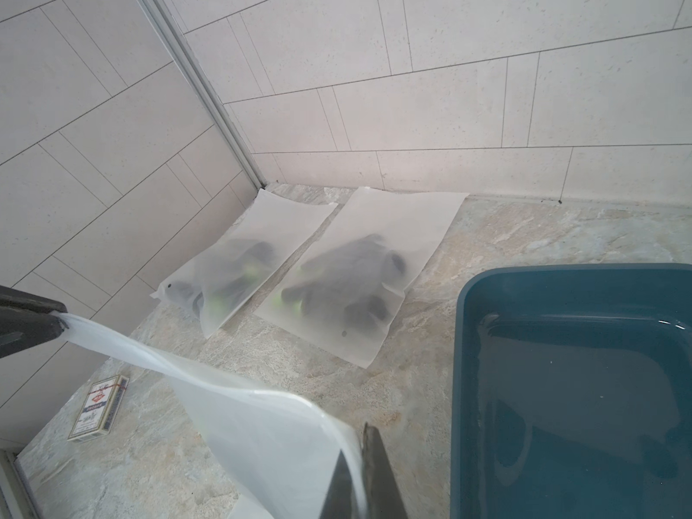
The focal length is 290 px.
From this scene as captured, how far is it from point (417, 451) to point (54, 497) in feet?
1.759

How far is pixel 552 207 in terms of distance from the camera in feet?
1.475

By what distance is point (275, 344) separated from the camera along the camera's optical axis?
18.54 inches

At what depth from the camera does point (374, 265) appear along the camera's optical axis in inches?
19.31

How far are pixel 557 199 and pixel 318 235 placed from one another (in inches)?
17.06

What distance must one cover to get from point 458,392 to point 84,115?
76.7 cm

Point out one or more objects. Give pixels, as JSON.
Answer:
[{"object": "blue tub", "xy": [469, 358]}]

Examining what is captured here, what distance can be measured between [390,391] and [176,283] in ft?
1.523

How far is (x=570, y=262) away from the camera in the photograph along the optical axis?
384mm

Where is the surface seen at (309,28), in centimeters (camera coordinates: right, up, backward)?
(-5.9, 35.8, -51.0)

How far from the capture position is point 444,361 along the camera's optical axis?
0.357 m

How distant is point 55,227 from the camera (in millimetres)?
572

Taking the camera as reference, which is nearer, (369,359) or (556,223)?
(369,359)

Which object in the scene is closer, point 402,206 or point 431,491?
point 431,491

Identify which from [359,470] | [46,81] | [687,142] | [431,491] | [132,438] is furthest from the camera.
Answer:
[46,81]

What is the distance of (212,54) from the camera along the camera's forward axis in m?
0.658

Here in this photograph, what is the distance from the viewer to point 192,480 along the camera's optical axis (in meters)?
0.374

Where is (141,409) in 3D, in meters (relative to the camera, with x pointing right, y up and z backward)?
(-0.332, -0.229, -0.481)
